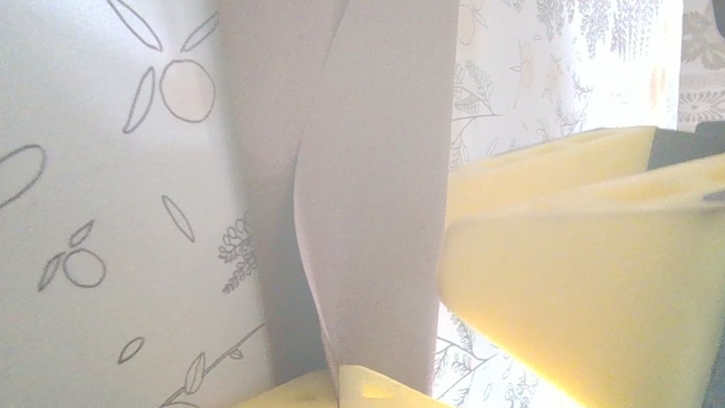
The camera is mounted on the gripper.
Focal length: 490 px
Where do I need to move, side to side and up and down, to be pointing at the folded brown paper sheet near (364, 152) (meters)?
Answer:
0.005 m to the right; 0.041 m up
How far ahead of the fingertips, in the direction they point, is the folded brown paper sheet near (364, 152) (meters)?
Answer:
0.022 m
